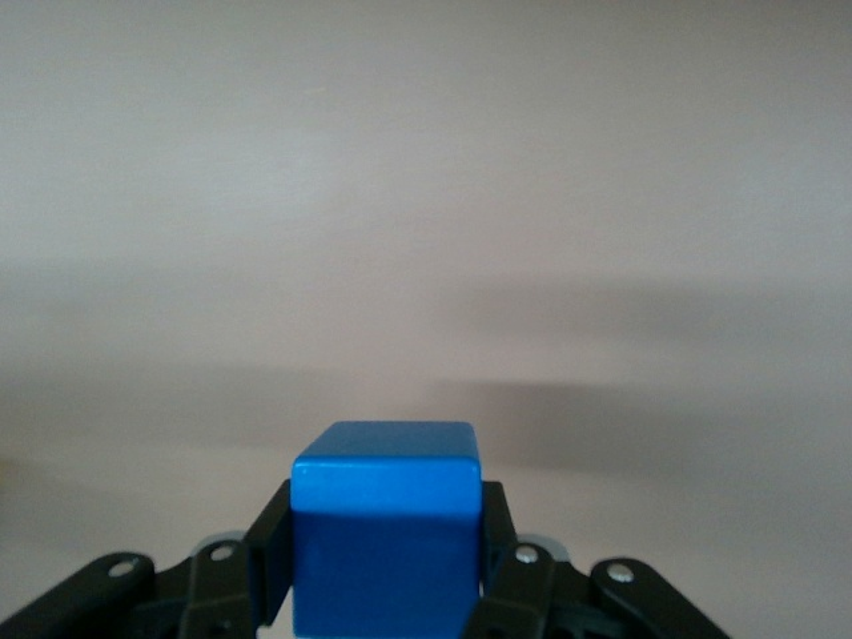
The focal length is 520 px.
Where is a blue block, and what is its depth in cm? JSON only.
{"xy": [386, 493], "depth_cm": 13.2}
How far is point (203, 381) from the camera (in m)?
0.328
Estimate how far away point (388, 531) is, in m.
0.132
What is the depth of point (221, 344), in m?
0.323
